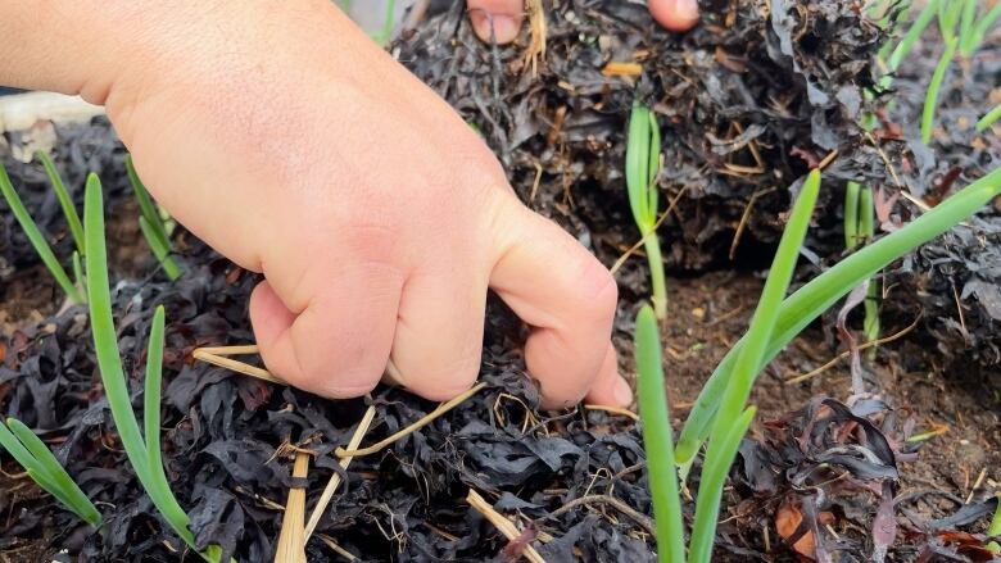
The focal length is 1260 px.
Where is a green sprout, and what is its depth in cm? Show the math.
Pixel: (646, 195)
Opposite edges: (638, 103), (658, 318)
Size in the image = sqrt((658 - 638)^2 + (318 - 103)^2) = 216 px
True size: about 10.1 cm
Distance from the camera = focal length * true size / size in the image = 1260 * 10.1 / 216 = 58.9 cm
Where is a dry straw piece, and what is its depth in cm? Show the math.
Pixel: (411, 427)
Opposite edges: (339, 457), (485, 386)
Size in the image = sqrt((485 - 339)^2 + (457 - 386)^2) = 162 px
True size: about 6.0 cm
Distance from the camera = focal length * true size / size in the image = 1260 * 6.0 / 162 = 46.7 cm
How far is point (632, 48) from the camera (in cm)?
59.8
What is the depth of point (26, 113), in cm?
72.7
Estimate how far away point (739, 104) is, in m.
0.58
